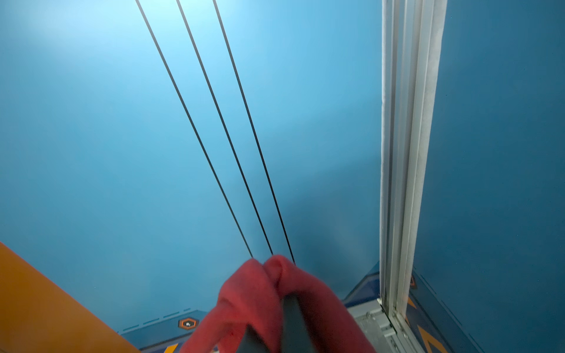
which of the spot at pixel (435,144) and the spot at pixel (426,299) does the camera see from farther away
The spot at pixel (426,299)

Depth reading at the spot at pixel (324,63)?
9.6 inches

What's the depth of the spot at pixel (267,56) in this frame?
9.1 inches

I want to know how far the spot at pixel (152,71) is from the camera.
8.7 inches

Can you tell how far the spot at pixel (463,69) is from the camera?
7.6 inches

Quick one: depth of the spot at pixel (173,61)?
8.7 inches

